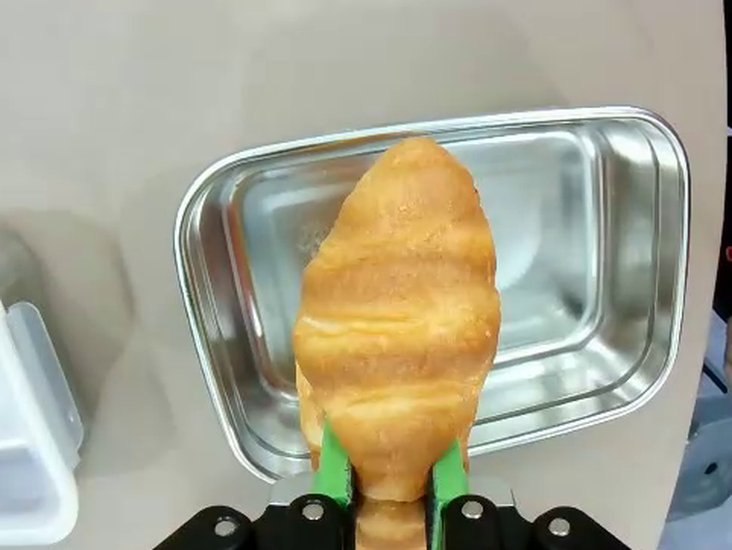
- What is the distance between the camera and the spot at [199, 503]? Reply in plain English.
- The spot at [199, 503] has a depth from the camera of 26 cm.
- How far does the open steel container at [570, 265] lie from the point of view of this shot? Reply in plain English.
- In camera coordinates, the open steel container at [570, 265] has a depth of 24 cm.
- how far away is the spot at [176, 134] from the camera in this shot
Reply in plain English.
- Relative to the camera, the spot at [176, 134] sits at a depth of 21 cm.
